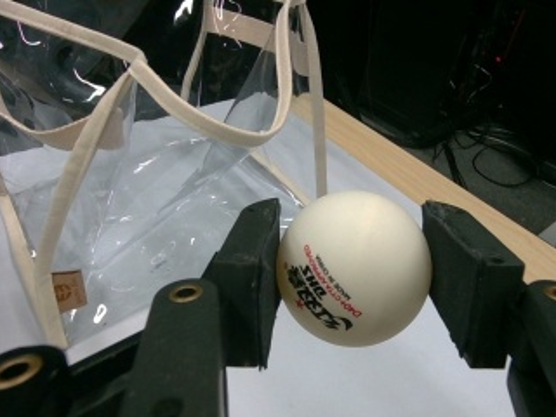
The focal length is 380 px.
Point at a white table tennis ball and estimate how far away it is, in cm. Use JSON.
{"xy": [353, 251], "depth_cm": 8.3}
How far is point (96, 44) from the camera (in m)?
0.242
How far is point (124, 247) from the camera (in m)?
0.340
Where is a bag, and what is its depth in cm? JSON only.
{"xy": [122, 146], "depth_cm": 23.7}
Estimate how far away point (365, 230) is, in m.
0.086
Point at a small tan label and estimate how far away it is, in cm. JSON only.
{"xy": [68, 287], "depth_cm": 26.1}
